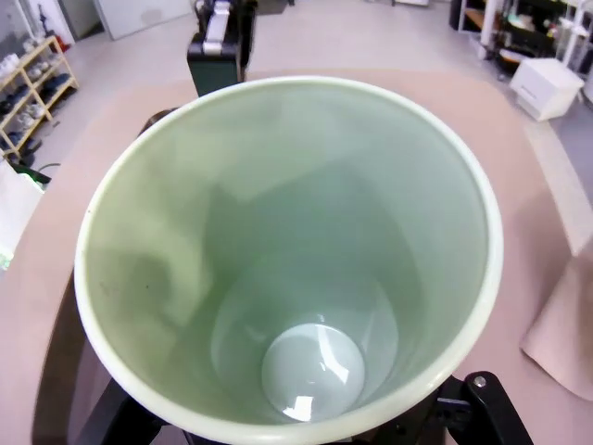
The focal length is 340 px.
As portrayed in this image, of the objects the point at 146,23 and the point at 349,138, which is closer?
the point at 349,138

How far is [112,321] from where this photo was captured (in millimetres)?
72

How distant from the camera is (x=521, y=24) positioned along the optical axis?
1.560 metres

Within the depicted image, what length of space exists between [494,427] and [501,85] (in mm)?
2419

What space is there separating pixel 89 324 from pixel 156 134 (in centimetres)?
6.3

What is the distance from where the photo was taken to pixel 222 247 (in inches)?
5.28

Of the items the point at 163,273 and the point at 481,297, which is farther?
the point at 163,273

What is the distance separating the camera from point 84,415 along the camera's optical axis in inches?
7.51

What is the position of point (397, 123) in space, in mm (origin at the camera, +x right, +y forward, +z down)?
(30, 98, -33)

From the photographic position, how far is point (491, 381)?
86 millimetres

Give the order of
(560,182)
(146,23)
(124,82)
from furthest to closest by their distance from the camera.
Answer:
(146,23)
(124,82)
(560,182)

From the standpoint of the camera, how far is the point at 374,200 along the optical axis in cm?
12.0

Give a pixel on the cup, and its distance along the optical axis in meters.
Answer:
(297,260), 0.154 meters

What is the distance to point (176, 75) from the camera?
2.190 meters

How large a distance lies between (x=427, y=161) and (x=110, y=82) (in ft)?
10.045

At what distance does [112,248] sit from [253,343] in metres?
0.096

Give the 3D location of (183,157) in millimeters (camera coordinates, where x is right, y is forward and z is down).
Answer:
(-40, 108, -25)

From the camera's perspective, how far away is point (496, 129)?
32.0cm
